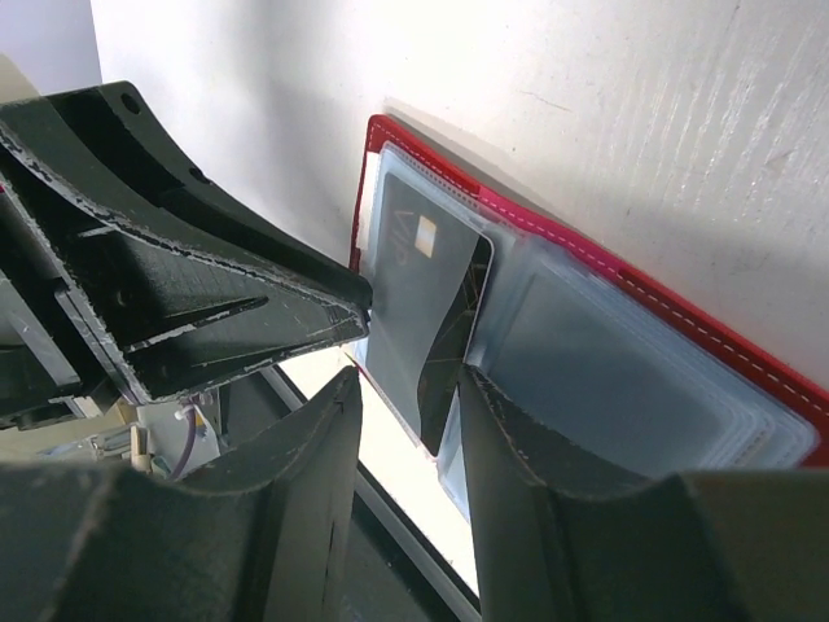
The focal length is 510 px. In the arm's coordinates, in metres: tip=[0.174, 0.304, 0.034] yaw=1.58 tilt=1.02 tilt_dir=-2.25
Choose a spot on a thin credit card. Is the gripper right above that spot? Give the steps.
Thin credit card: at (433, 262)
Where the gripper would land: (465, 359)
Error right in the picture: about -0.016 m
Error up in the picture: about 0.029 m
Picture right, in the arm's axes = (cos(yaw), sin(yaw)) = (cos(1.58), sin(1.58)) = (-0.009, 1.000)
Picture up, in the arm's axes = (-sin(yaw), cos(yaw)) = (-1.000, -0.009)
Move = error right * picture right + error up * picture up = -0.016 * (-0.009, 1.000) + 0.029 * (-1.000, -0.009) = (-0.029, -0.016) m
Target = tip + move = (0.174, 0.304) + (-0.029, -0.016) = (0.145, 0.288) m
Length of the move = sqrt((-0.029)^2 + (-0.016)^2) = 0.033 m
Lined up (within 0.02 m)? 0.033 >= 0.02, so no
